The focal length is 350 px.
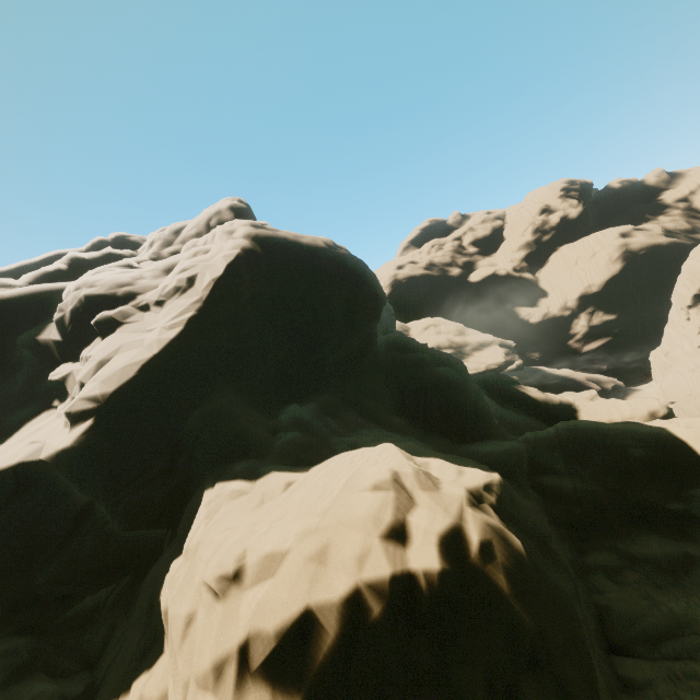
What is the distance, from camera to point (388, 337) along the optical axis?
2730 centimetres

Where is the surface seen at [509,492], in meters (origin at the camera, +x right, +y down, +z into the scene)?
(4.75, 4.26, 10.45)

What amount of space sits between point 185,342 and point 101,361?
3.37m

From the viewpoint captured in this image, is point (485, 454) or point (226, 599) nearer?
point (226, 599)

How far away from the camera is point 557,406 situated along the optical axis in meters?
33.5

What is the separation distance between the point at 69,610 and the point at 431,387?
18483 millimetres

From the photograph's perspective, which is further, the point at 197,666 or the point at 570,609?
the point at 570,609

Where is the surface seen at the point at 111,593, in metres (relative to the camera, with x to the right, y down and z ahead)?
(-7.91, 8.06, 11.59)

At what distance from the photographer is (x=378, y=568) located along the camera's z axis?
269 inches

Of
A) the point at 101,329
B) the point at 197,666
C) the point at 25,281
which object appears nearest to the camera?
the point at 197,666

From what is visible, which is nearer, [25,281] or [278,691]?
[278,691]

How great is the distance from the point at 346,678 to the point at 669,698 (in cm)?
852

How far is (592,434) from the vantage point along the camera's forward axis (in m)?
17.8

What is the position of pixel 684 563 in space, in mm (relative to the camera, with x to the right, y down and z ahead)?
(11039, 7064, 11562)

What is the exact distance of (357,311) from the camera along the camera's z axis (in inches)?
853

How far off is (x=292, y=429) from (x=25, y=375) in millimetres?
15176

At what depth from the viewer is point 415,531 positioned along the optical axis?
759 cm

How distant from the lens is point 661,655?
9453 mm

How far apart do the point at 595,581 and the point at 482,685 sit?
950 cm

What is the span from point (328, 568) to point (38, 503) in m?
10.5

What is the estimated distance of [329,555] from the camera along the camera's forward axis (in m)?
7.29

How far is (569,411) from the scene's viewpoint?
1308 inches

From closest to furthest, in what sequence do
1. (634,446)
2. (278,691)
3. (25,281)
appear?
(278,691) → (634,446) → (25,281)
